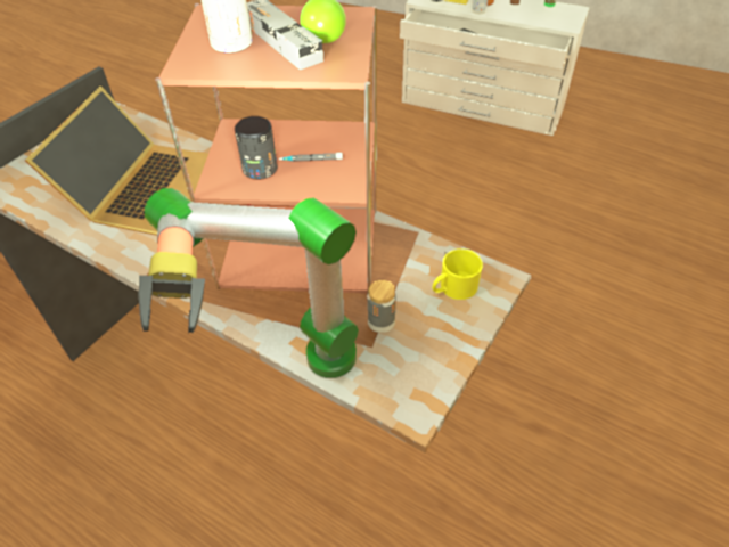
**Looking at this photo, what's the depth of the mug at <463, 268> in feet?**
4.8ft.

**What's the depth of the laptop at <111, 164> in this frame in feet?**
5.5ft.

**Say how much deeper the jar at <382, 305> sits than the box at <285, 34>. I need it in feet.**
0.7ft.

**How far is pixel <720, 523> from me, looking through this camera in feet?**
6.2ft.

